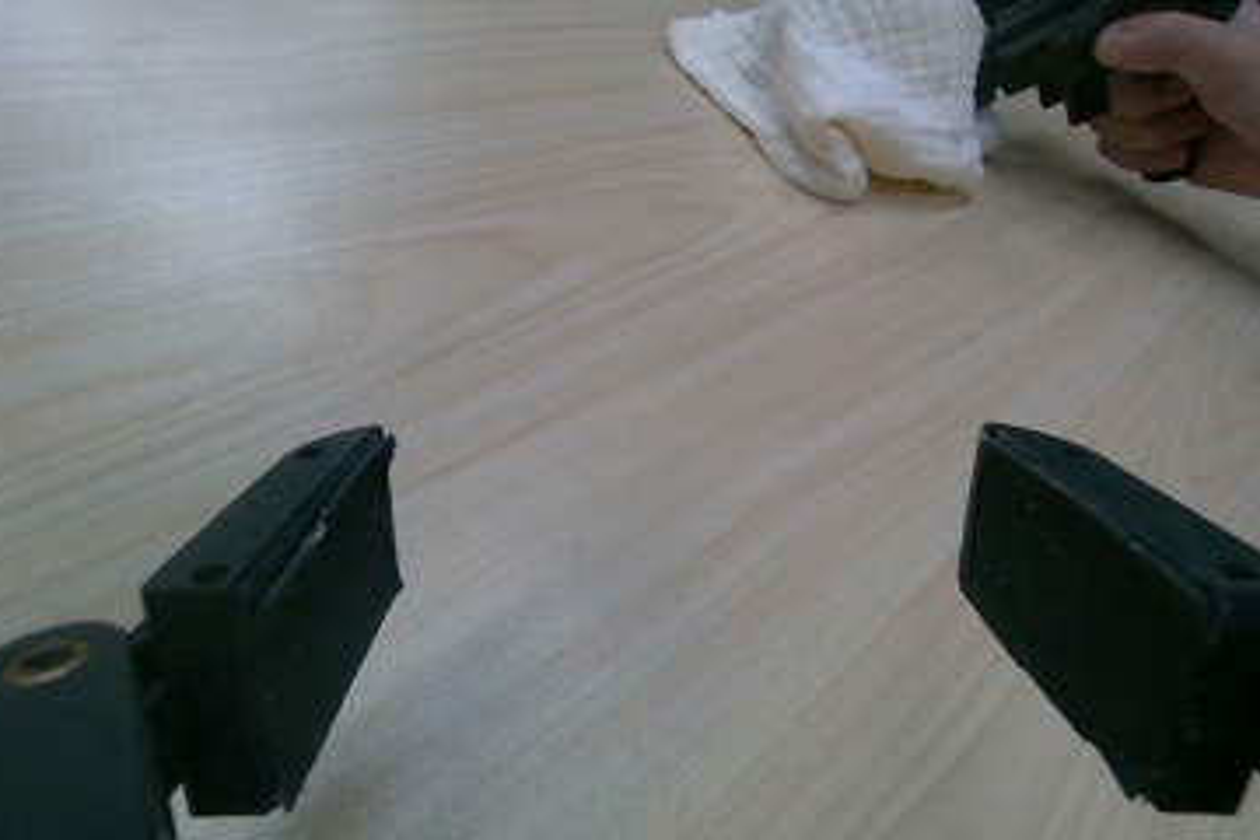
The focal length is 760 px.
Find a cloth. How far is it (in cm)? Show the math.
Location: (845, 89)
Endpoints: (712, 101), (971, 101)
Span in the image = 971 - 712 = 259 px
Actual span ≈ 10.8 cm
Depth = focal length · actual span / span in the image = 760 · 10.8 / 259 = 31.7 cm
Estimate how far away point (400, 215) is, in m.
0.22
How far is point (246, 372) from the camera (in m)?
0.17
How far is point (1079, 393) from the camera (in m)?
0.26
